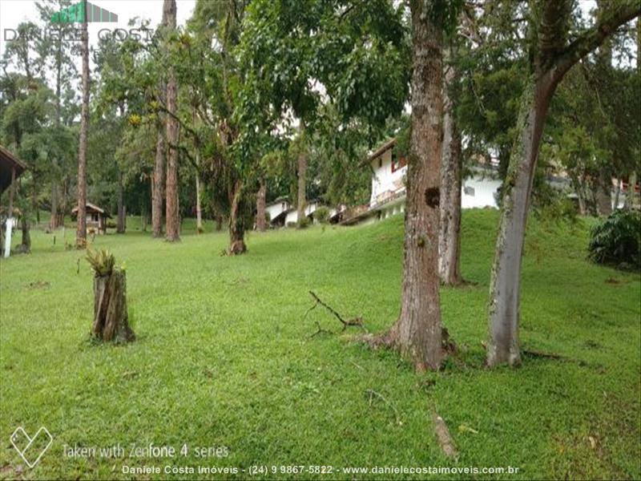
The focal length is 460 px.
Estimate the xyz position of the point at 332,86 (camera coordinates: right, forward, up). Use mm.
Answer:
(150, 5887, 1993)

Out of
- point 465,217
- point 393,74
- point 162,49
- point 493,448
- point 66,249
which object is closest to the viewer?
point 493,448

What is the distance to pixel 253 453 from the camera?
3.59m

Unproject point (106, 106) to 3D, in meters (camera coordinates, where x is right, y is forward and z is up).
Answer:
(-6.45, 13.70, 4.04)

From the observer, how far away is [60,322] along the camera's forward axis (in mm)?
7000

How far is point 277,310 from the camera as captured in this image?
7500 millimetres

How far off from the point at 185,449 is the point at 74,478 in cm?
77

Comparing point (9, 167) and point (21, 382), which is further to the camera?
point (9, 167)

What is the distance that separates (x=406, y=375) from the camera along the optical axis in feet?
16.2

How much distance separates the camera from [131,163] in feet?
101

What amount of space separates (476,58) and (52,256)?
1623cm

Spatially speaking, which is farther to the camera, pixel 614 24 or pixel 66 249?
pixel 66 249

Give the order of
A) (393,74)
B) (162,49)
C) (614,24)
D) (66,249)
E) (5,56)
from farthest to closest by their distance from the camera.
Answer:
1. (5,56)
2. (66,249)
3. (162,49)
4. (393,74)
5. (614,24)

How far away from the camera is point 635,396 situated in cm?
518

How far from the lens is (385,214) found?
2795cm

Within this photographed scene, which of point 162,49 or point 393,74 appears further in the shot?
point 162,49

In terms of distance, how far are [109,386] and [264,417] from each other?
1681mm

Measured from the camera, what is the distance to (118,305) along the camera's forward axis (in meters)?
5.83

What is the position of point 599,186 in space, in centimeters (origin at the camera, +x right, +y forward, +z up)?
(584, 952, 113)

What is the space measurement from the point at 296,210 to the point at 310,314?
31.4 m

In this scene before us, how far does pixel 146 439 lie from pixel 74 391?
1262mm

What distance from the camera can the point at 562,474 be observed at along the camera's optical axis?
12.0ft

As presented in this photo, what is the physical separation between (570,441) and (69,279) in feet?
36.1
